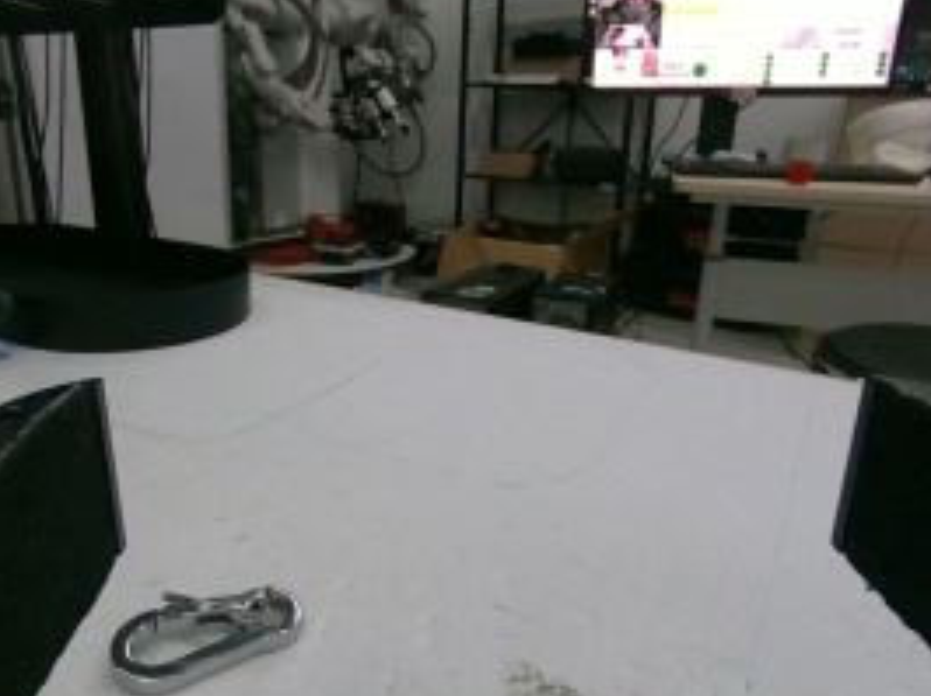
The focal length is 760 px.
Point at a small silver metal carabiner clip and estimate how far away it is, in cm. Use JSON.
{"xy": [204, 638], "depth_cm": 19.9}
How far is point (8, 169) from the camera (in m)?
2.17
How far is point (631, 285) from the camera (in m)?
2.87
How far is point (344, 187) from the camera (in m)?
3.63
